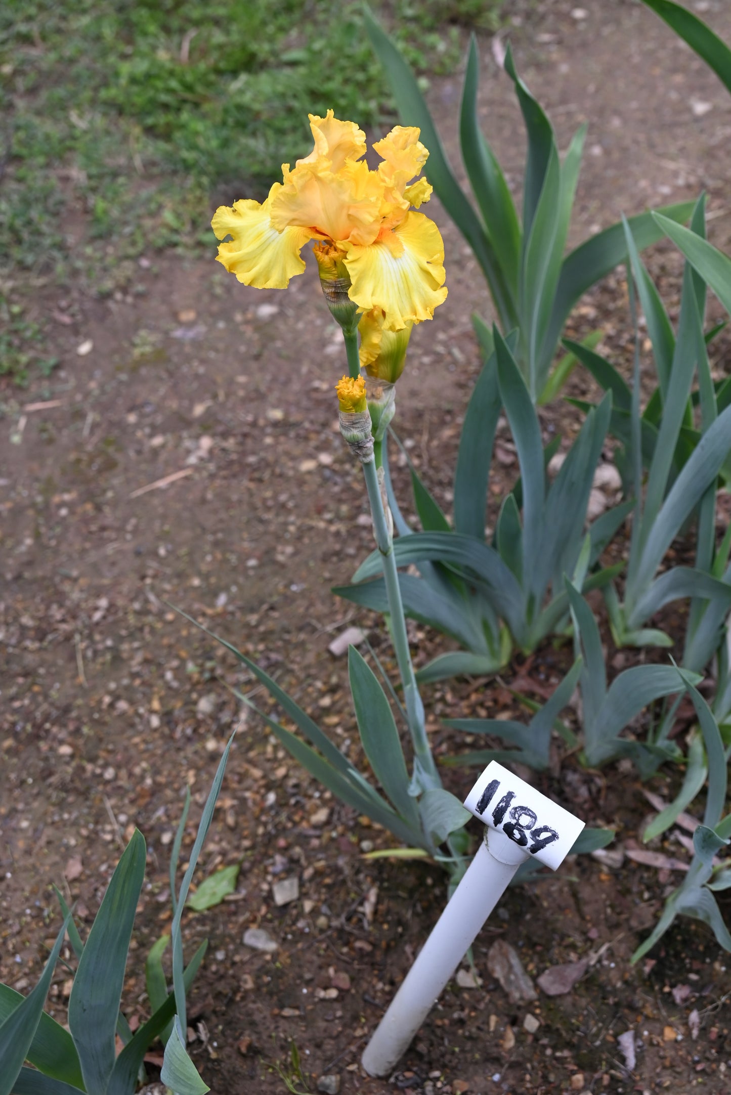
Verify: width of the ruffled yellow fall petal located at 400,273 > 4 cm?
Yes

Check whether the width of the white pvc pipe marker is under 6.9 cm.
Yes

Could you tell me the width of the tall bearded iris bloom, in centimetres? Leave out the unit.
14.1

depth from camera for the tall bearded iris bloom
(Unit: centimetres) Leave out the unit.
74.7

Estimate the distance from the camera to the white pvc pipe marker. (Unit: centimetres) Leave out the unit.
88.3

Please report the distance between the lens and the ruffled yellow fall petal located at 400,273. (Unit: centimetres) Leave out the unit.
75.2

